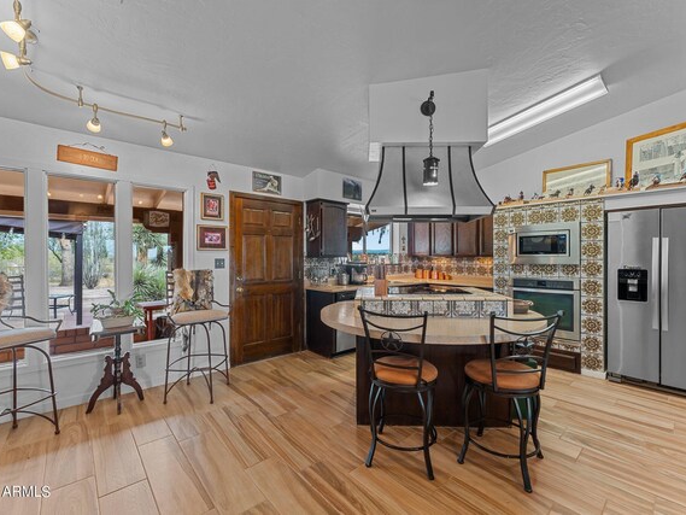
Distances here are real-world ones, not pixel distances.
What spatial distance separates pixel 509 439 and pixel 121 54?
3.62 meters

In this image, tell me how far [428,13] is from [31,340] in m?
3.38

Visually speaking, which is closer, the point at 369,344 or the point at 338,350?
the point at 369,344

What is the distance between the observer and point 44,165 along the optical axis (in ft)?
8.66

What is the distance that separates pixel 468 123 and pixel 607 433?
2615 millimetres

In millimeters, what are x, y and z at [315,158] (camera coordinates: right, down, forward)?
(-336, -1220, 3733)

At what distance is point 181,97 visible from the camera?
7.75 feet

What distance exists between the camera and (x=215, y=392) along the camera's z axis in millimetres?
2976

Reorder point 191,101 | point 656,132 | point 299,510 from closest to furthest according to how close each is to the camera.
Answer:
point 299,510 < point 191,101 < point 656,132

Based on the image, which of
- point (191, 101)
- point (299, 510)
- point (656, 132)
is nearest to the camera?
point (299, 510)

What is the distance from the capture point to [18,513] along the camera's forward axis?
5.25 ft

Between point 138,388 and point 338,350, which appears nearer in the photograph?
point 138,388

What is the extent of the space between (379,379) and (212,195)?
279cm

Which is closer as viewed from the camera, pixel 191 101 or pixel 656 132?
pixel 191 101

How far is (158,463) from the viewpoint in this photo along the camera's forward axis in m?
1.96

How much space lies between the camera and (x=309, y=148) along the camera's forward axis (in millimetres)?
3449

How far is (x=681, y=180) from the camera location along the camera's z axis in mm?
2757

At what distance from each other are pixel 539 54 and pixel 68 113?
367 cm

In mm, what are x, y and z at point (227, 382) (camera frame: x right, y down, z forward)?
(-1205, 1311, 3188)

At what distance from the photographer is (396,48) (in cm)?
200

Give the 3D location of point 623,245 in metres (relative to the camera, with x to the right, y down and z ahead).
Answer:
(2.89, -0.12, 3.03)

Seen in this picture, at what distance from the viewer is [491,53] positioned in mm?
2141

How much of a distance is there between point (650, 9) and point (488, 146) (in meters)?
1.98
